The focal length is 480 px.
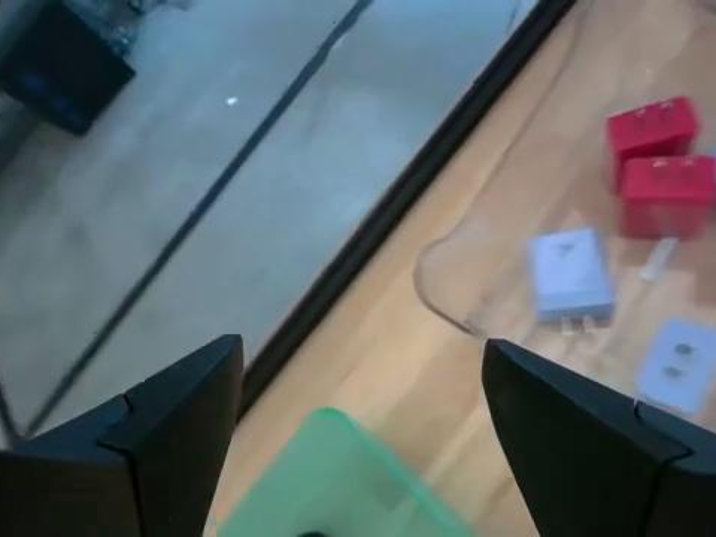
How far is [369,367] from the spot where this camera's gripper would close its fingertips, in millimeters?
289

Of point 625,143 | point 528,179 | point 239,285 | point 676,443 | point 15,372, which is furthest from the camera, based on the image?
point 15,372

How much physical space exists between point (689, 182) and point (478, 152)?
16.8 cm

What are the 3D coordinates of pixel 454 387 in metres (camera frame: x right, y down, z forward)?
(0.070, 0.087, 0.362)

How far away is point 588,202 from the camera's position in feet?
1.232

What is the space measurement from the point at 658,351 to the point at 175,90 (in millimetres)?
2376

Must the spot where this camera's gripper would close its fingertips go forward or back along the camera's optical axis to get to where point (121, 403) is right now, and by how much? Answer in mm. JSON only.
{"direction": "back", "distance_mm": 41}

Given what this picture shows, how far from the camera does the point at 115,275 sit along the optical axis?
6.189ft

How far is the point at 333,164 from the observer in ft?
5.376

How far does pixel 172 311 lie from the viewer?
1683 mm

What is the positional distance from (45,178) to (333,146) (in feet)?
5.733

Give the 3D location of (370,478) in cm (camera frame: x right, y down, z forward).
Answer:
(0.9, 15.6, 35.8)

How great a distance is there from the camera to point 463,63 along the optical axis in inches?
62.16

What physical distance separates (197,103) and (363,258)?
1.963 m

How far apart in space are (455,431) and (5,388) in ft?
7.339

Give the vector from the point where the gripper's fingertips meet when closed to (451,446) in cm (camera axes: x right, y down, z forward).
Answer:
(6.5, 10.6, 23.6)

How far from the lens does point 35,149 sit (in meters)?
2.582

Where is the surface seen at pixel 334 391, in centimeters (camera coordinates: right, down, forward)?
(-2.0, 10.1, 39.6)

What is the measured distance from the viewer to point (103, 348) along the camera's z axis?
1.752 meters

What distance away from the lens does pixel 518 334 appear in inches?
14.09

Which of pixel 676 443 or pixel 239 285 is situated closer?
pixel 676 443

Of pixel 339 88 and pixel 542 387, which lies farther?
pixel 339 88

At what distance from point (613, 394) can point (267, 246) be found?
1.576 metres

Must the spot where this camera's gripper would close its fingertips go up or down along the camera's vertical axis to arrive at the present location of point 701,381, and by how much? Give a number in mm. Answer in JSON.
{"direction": "down", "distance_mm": 37}

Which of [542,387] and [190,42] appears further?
[190,42]

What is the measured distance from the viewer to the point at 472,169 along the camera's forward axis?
1.398ft

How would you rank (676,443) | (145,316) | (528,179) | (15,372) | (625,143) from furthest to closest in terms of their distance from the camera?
(15,372), (145,316), (528,179), (625,143), (676,443)
